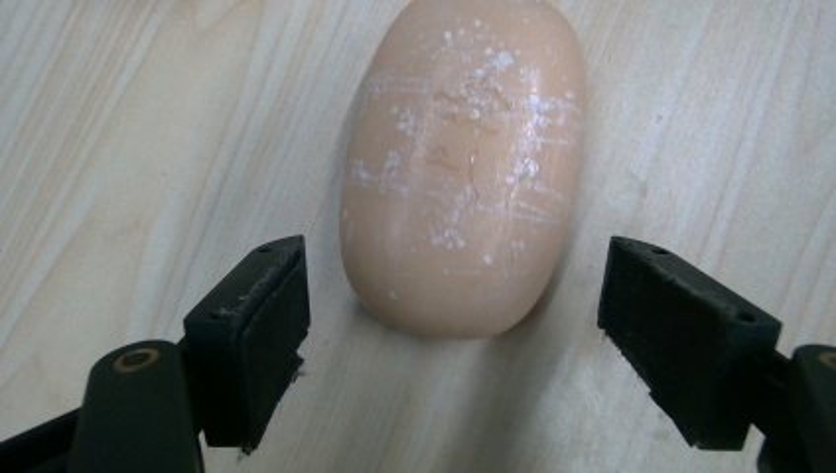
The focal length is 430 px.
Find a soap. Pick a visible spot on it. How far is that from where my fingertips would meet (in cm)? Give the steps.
Where the fingertips would meet: at (456, 261), depth: about 11.2 cm
Soap: at (464, 162), depth: about 9.7 cm
Ahead = object depth - fingertip depth = 9.7 - 11.2 = -1.5 cm
Right of the fingertips: about 0.0 cm
Down from the fingertips: about -2.3 cm
Straight-line distance = sqrt(ahead^2 + right^2 + down^2) = sqrt((-1.5)^2 + 0.0^2 + (-2.3)^2) = 2.7 cm
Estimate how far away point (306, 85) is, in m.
0.130
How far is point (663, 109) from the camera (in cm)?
12.2
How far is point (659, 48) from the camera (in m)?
0.123
